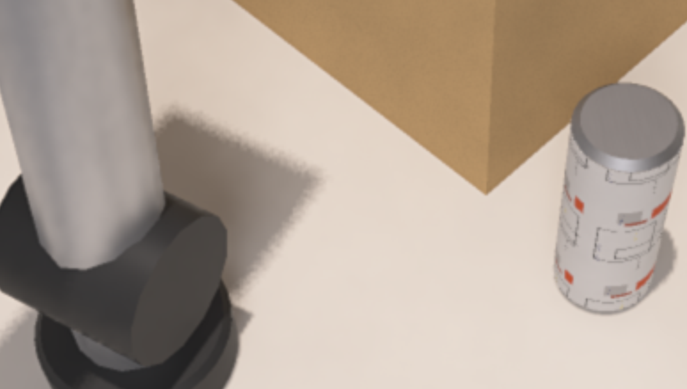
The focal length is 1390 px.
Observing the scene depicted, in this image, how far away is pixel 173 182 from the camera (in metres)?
0.81

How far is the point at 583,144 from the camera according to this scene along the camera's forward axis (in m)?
0.64

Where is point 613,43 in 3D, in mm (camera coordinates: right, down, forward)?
(154, -86, 790)

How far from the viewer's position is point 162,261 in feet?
2.04

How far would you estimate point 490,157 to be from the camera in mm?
760

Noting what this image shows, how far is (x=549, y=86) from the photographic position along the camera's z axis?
761 mm

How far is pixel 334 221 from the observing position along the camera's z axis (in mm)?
784

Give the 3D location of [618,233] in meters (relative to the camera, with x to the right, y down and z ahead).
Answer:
(0.134, 0.019, 0.674)

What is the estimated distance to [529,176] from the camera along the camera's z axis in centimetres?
79.3

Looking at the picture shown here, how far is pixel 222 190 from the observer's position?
80.0cm

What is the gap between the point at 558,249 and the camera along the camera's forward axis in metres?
0.73
